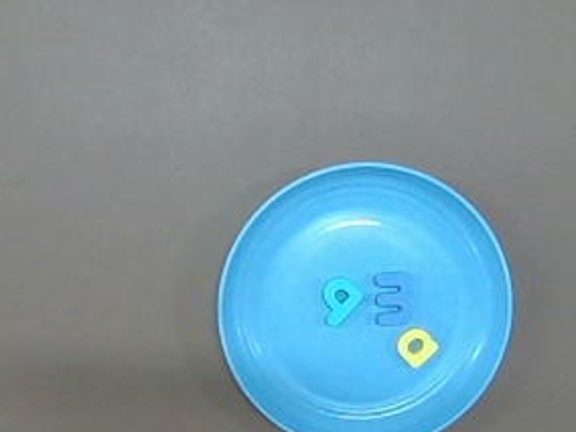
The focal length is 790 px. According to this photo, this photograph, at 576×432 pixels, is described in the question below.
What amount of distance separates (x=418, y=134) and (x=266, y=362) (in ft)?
0.615

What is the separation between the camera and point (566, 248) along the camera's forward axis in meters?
0.563

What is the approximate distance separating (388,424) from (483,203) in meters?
0.166

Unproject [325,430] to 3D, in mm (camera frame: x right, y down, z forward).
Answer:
(25, 148, 533)

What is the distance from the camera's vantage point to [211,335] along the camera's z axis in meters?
0.547

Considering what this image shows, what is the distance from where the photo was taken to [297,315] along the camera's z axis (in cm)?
54.1

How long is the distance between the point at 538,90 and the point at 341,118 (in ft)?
0.444

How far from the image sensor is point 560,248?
1.845ft

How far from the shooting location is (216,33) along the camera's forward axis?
0.544m

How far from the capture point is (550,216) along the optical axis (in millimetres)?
561

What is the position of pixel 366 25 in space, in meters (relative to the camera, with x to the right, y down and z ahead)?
(0.051, -0.128, 0.551)

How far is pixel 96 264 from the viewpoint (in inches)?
21.31

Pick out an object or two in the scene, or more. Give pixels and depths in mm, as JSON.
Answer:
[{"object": "blue plate", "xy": [301, 368], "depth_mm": 539}]

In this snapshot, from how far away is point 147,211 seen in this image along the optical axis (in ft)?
1.782

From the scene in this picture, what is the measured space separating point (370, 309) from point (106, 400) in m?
0.197
